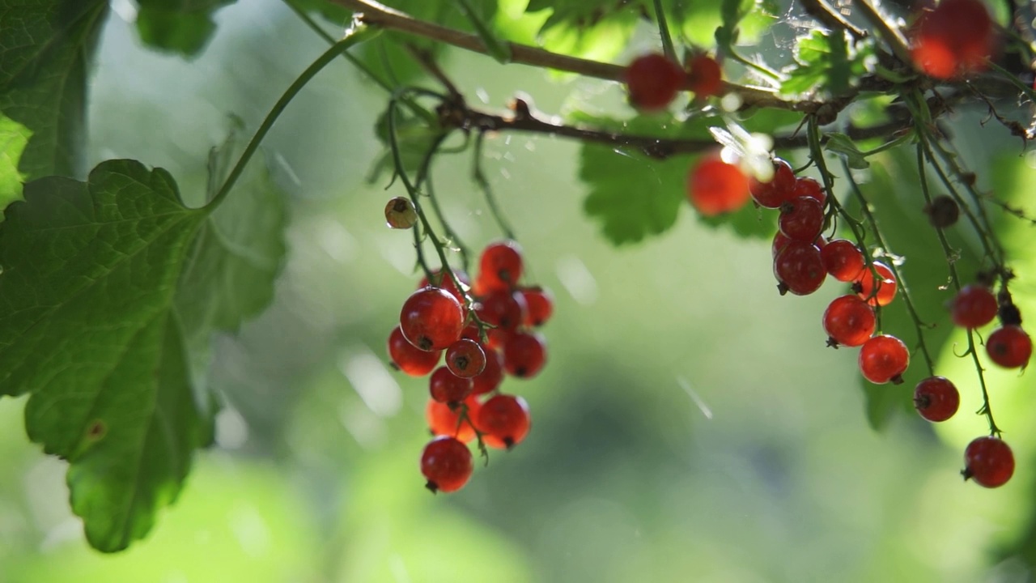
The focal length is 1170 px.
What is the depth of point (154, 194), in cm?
20.5
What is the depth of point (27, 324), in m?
0.205
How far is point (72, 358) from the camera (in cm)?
21.7
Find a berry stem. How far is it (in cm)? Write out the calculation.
Position in the image: (957, 284)
Edge pixels: (919, 141), (995, 434)
Apparent span = √((995 - 919)² + (434 - 141)²) = 303 px
Real span ≈ 4.6 cm
Depth = focal length × real span / apparent span = 1170 × 4.6 / 303 = 17.8 cm
